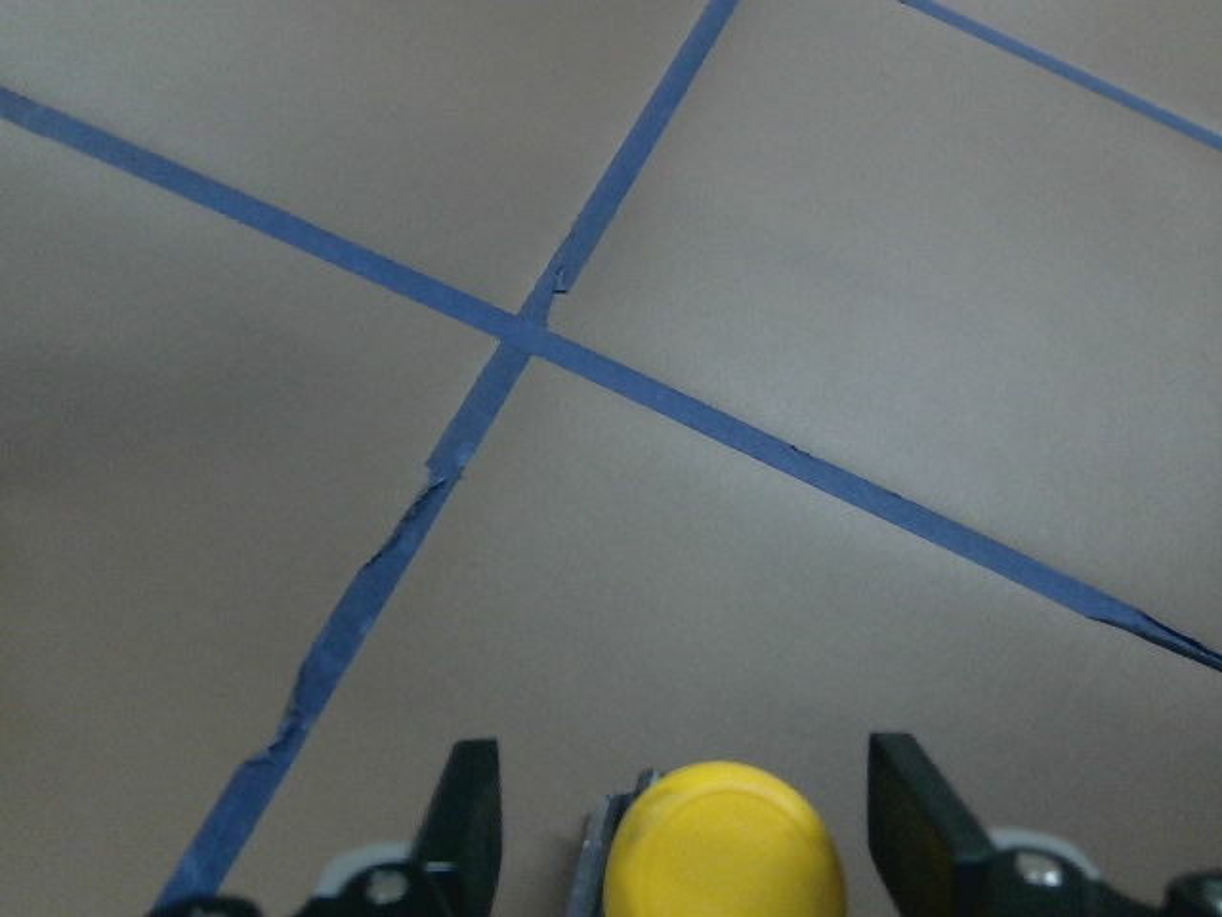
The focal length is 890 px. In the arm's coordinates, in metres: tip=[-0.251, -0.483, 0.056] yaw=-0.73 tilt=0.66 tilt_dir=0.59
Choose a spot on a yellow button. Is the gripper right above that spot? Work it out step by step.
Yellow button: pixel (724, 841)
Spot straight below the gripper: (680, 778)
Gap right in the image ≈ 0.001 m
Gap up in the image ≈ -0.013 m
Image right, in the arm's axes = (cos(yaw), sin(yaw)) = (cos(-0.73), sin(-0.73)) = (0.745, -0.667)
Image up, in the arm's axes = (-sin(yaw), cos(yaw)) = (0.667, 0.745)
Move = gap right × image right + gap up × image up = 0.001 × (0.745, -0.667) + (-0.013) × (0.667, 0.745) = (-0.008, -0.010) m
Target = tip + move = (-0.251, -0.483) + (-0.008, -0.010) = (-0.259, -0.493) m
Distance to move = √((-0.008)² + (-0.010)²) = 0.013 m
Lined up (within 0.02 m)? 0.013 < 0.02, so yes
